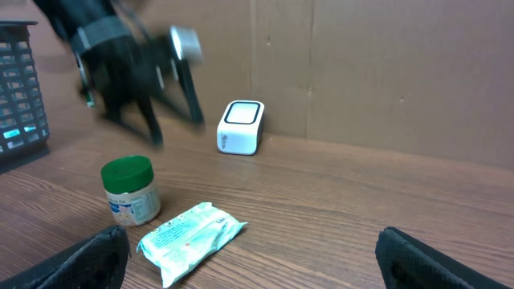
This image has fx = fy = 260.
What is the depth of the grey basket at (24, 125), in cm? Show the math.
Real span ~ 26.0 cm
Edge pixels: (24, 21), (24, 150)
Apparent span = 150 - 21 = 129 px
Depth = focal length * real span / apparent span = 260 * 26.0 / 129 = 52.4 cm
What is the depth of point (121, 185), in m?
0.341
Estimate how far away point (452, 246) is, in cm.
32.9
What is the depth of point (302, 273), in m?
0.300
